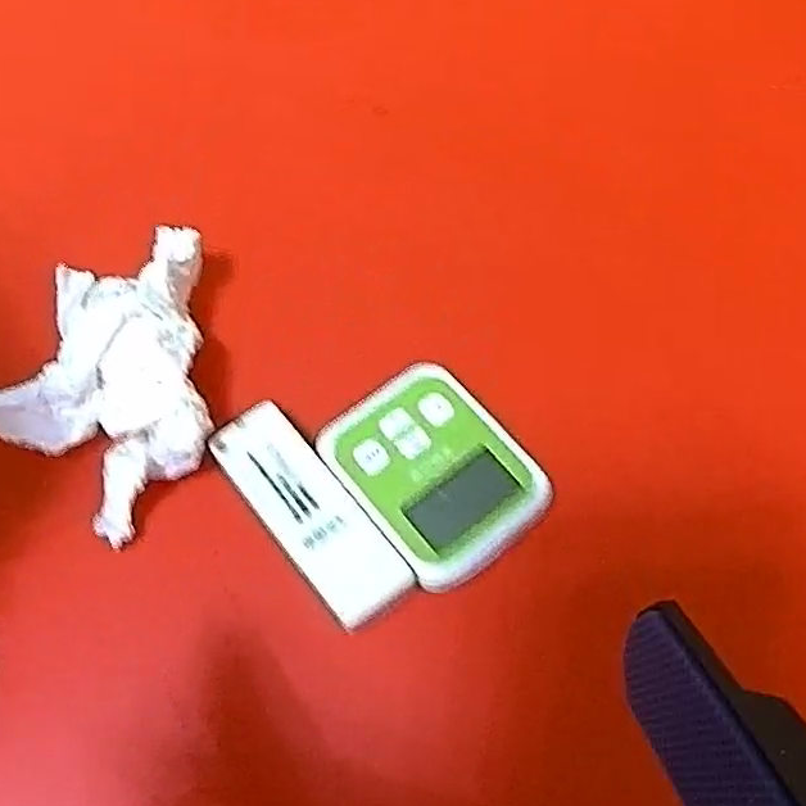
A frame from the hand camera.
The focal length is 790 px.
Input: Width across the white flat case, please. In millimeters, please. A rough figure will do. Reply in plain English.
Output: I'd put it at 19 mm.
Input: Judging by the image, how wide do you think the green timer is in millimeters? A rough figure will do. Reply in plain English.
Output: Probably around 38 mm.
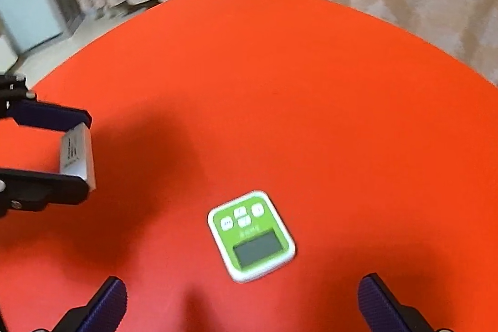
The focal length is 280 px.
Input: Width across the timer, please. In millimeters, please. A rough figure will do. Reply in plain English.
Output: I'd put it at 40 mm.
